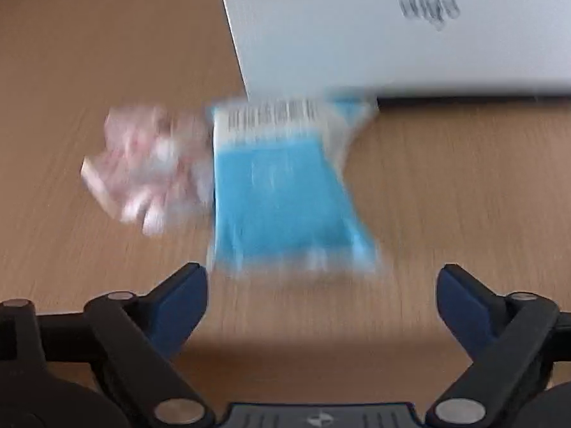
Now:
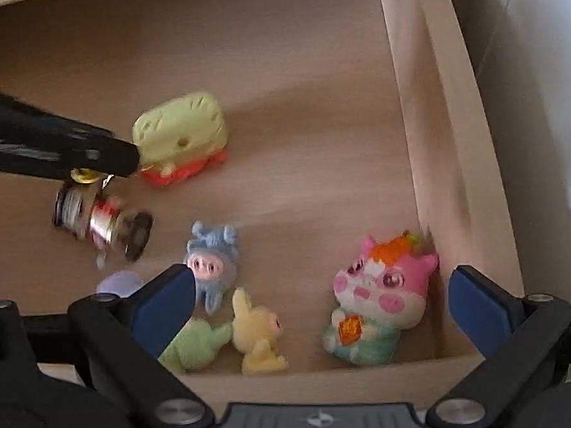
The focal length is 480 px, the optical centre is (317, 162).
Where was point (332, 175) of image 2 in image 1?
out of view
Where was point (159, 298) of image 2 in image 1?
on the gripper
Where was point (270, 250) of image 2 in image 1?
out of view
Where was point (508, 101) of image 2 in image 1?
out of view
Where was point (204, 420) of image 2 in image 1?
on the gripper
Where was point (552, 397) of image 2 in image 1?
on the gripper
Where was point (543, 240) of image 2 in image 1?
out of view
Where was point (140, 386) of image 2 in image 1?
on the gripper
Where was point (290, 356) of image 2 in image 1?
out of view
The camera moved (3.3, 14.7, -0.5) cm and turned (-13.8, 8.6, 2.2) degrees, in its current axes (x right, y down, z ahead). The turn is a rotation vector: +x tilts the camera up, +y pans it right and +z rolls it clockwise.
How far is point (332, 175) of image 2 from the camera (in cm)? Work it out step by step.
Same point in image 1: out of view, so can't triangulate
Estimated depth ≈ 30.1 cm
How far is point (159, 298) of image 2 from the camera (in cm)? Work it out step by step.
Same point in image 1: it moves with the camera, so can't triangulate
Estimated depth ≈ 10.4 cm
